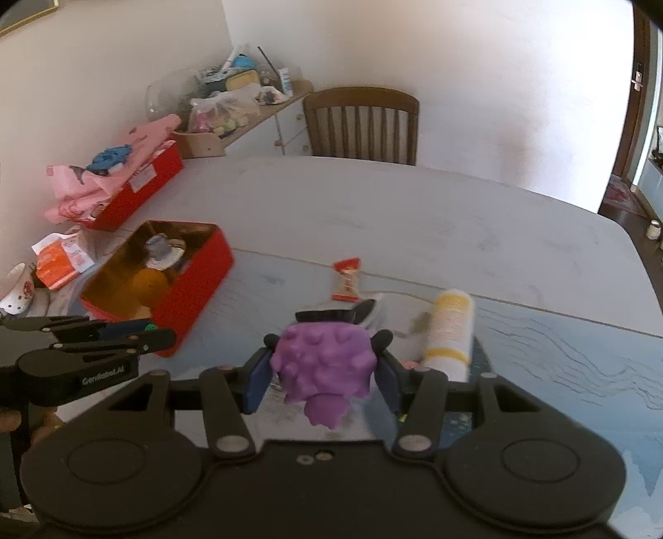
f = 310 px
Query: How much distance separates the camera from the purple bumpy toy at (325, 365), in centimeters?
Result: 11.9cm
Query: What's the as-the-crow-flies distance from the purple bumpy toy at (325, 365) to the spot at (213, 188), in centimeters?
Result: 60.1cm
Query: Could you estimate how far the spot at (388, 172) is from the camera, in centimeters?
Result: 55.5cm
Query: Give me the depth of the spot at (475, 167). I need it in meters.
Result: 1.080m
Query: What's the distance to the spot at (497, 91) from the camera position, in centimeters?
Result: 81.9cm
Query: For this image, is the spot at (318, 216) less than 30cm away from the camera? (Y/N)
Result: N
